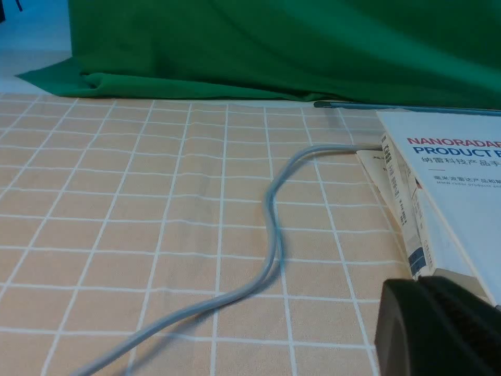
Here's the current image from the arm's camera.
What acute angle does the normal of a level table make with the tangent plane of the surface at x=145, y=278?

About 90°.

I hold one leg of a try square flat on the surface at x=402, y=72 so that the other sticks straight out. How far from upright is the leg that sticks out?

About 87°.

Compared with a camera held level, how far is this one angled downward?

About 33°.

